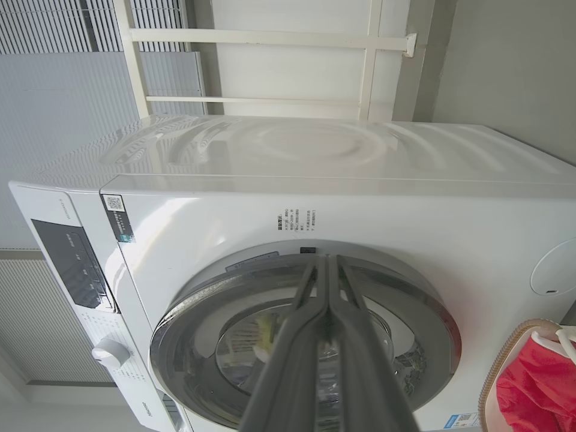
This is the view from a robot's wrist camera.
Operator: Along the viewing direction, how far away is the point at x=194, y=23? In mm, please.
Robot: The point at x=194, y=23 sits about 969 millimetres away.
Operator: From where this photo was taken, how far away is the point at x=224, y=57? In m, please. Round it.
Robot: Looks like 1.00 metres.
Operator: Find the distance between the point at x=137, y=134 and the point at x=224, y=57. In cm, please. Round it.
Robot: About 59 centimetres.
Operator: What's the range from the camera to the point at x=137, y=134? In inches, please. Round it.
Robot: Approximately 22 inches.
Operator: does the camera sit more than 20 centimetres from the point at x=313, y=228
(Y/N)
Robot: Y
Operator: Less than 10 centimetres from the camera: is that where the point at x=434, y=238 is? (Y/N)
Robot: N
